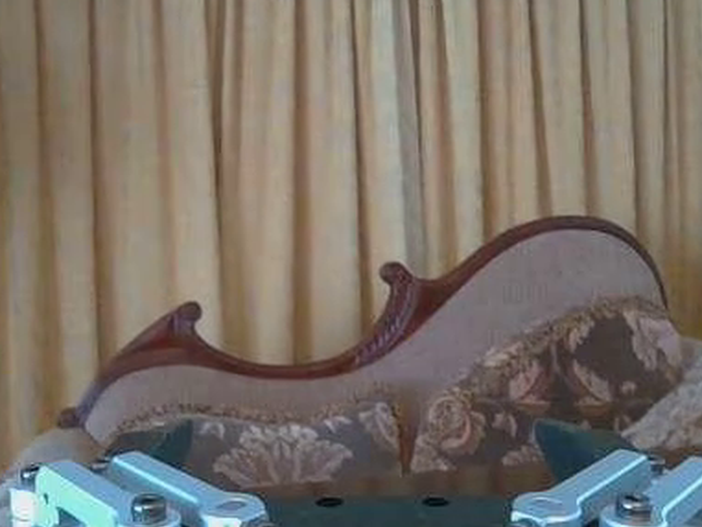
> Would the surface at x=498, y=30 be more than 1.8 m from the camera in this shot? Answer in JSON.
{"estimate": true}
> From where this photo was taken, how far away is the surface at x=518, y=170 (metres)? Round it. Answer in JSON.
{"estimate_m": 2.7}
> Estimate how far the surface at x=83, y=227 lies from the surface at x=63, y=10 in the physical scene. I need it in metres. Round it. Answer in JSON.
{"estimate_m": 0.7}
> How far does the surface at x=81, y=23 lie from the point of view of this shot (metres)? Round it. Answer in JSON.
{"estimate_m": 2.3}
> depth from camera for the surface at x=199, y=325
I need it in metres. Round it. Answer in JSON.
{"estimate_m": 2.4}
> How far into the scene is the surface at x=63, y=343, counting from the camera (metres)? Round it. Answer in JSON.
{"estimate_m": 2.4}
> How far does the camera sit from the surface at x=63, y=10 (metres)? Round it. Answer in JSON.
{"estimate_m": 2.3}
> how far away is the surface at x=83, y=227 from the camera in this shot
I need it in metres. Round it. Answer in JSON.
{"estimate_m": 2.4}
